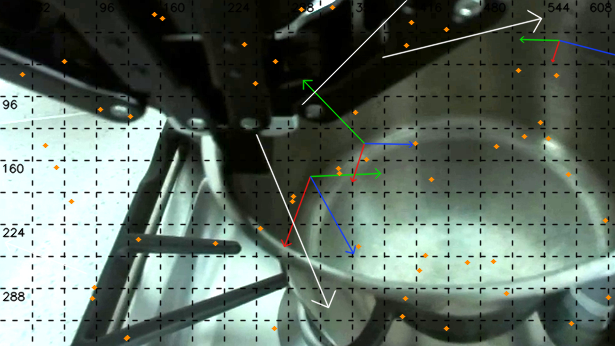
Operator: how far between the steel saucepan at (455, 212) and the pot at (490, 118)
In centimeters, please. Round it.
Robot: 5cm
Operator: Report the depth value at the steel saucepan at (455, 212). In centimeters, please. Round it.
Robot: 21cm
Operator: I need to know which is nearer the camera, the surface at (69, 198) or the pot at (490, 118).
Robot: the pot at (490, 118)
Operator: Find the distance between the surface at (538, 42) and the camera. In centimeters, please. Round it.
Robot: 19cm
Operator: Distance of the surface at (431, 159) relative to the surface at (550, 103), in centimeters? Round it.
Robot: 6cm
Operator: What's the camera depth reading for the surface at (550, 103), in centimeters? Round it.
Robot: 20cm
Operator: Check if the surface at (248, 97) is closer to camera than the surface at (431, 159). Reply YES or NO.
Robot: YES
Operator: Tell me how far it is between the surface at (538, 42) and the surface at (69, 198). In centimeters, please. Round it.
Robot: 35cm
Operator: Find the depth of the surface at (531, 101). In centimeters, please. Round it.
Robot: 20cm
